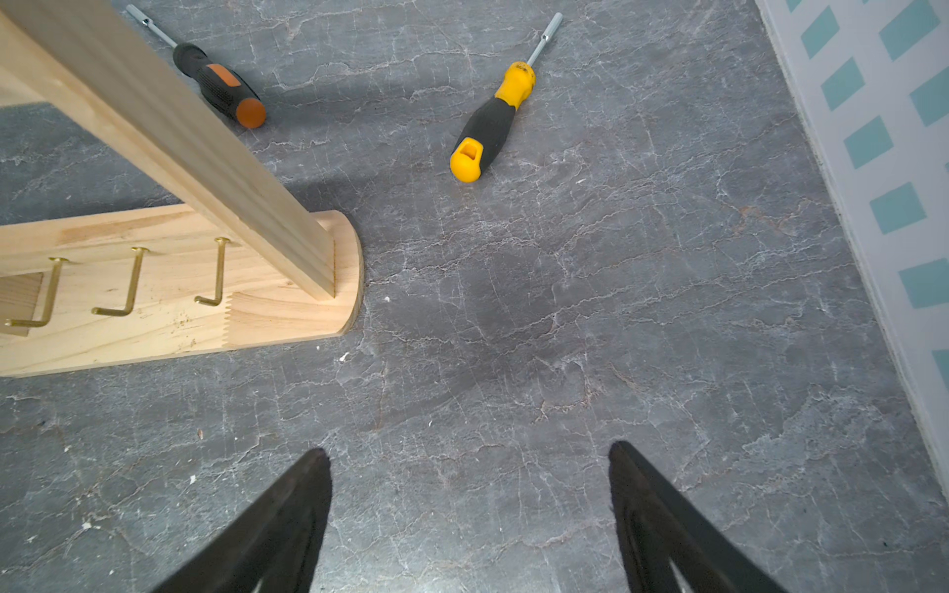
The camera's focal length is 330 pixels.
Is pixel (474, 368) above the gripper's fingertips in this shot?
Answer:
yes
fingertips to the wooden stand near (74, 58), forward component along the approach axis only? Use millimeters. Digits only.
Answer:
35
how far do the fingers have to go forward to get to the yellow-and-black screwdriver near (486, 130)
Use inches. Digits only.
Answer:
8.6
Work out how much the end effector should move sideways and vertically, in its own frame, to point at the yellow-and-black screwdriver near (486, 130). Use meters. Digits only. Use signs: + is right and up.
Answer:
(0.013, 0.074)
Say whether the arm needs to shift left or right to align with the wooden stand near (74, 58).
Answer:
left
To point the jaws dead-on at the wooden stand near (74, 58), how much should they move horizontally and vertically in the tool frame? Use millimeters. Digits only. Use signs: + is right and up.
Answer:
(-100, 99)
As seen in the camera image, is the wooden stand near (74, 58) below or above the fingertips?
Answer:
above
